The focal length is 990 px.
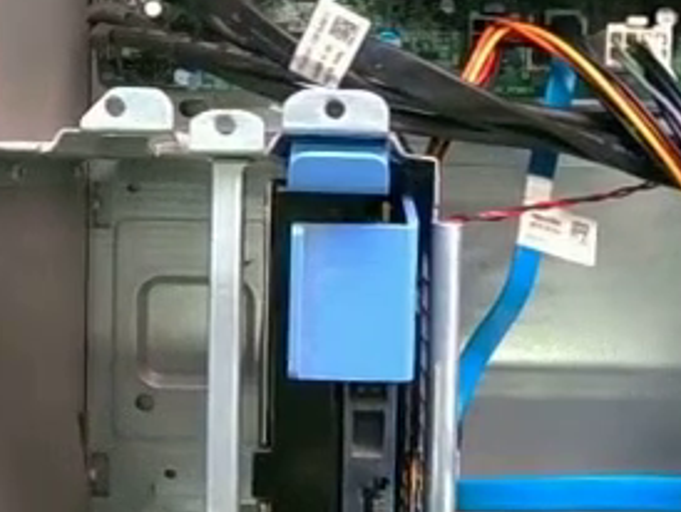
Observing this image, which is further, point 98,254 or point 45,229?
point 98,254

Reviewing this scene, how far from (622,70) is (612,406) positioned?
4.56 inches

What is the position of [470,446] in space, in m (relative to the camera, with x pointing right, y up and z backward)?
(0.043, -0.062, -0.328)

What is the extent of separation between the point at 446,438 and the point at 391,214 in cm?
4.1

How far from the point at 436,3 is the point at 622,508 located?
0.156m

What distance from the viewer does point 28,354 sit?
0.255m

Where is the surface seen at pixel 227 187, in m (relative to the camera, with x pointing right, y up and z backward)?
(-0.019, 0.011, -0.164)

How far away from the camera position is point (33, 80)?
0.243 metres

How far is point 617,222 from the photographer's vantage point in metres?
0.319

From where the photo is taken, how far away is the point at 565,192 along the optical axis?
0.260 metres

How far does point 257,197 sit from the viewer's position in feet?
0.558

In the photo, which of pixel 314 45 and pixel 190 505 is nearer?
pixel 314 45

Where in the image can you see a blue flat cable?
[639, 495]

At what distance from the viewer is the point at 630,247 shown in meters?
0.320

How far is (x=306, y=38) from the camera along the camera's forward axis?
0.229 meters

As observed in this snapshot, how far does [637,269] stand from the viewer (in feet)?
1.053

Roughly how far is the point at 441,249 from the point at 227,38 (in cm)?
10.0

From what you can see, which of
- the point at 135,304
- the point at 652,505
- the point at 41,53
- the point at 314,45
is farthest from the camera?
the point at 135,304
